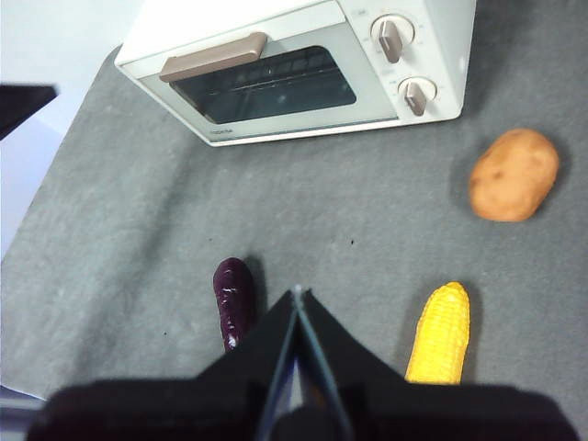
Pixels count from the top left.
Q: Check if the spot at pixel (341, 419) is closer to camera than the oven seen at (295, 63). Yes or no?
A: Yes
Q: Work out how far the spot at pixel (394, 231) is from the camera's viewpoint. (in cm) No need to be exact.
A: 44 cm
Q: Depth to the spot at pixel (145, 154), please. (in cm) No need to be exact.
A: 75 cm
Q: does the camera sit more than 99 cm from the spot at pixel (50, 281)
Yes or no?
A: No
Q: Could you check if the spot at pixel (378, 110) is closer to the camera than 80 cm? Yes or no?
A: Yes
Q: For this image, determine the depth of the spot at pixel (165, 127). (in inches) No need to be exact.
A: 30 in
